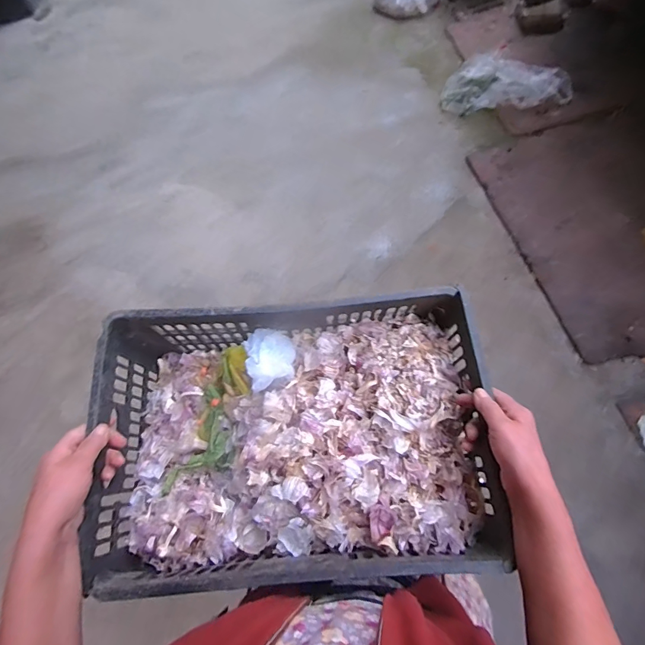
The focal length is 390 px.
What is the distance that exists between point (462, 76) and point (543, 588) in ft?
8.036

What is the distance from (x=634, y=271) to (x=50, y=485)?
1.925 meters

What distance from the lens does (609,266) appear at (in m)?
1.567

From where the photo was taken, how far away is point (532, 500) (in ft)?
1.268

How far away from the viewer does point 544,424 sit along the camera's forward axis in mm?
1453

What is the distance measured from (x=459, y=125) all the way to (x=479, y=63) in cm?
35.2

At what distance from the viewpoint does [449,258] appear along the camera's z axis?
5.696ft

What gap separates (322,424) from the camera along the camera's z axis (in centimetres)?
51.0

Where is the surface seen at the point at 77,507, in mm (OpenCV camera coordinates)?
(-256, 193, 406)

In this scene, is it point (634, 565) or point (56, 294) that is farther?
point (56, 294)

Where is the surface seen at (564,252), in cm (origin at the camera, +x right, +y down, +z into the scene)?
(103.2, -29.7, 165.6)

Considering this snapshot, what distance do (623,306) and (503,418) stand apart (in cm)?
142.3

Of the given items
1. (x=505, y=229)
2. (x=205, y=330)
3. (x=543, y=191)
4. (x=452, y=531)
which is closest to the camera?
(x=452, y=531)

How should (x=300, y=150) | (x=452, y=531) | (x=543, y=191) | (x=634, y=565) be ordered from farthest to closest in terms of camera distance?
(x=300, y=150) > (x=543, y=191) > (x=634, y=565) > (x=452, y=531)

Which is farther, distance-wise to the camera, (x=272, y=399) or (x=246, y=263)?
(x=246, y=263)

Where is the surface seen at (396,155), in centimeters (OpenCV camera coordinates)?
(38.7, -87.7, 203.6)

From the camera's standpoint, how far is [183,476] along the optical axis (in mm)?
545

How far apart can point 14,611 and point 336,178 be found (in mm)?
2027

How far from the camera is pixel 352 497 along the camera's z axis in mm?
477

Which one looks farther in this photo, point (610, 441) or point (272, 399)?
point (610, 441)

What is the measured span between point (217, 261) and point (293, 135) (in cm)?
90.8

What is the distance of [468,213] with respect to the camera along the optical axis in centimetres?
173.5

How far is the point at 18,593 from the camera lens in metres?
0.365
